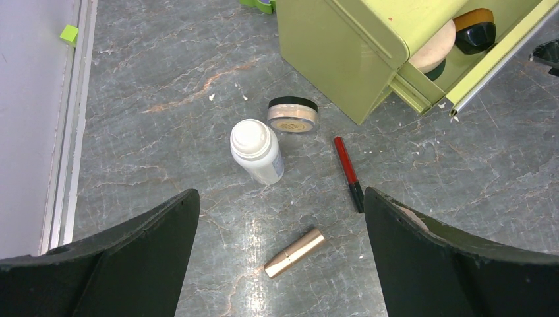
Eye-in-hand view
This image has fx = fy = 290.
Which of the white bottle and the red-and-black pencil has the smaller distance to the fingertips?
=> the white bottle
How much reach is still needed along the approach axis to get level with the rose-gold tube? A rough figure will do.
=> 2 inches
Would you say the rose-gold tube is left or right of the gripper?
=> right
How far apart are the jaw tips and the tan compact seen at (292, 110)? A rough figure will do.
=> 8 inches
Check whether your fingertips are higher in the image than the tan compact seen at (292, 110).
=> no
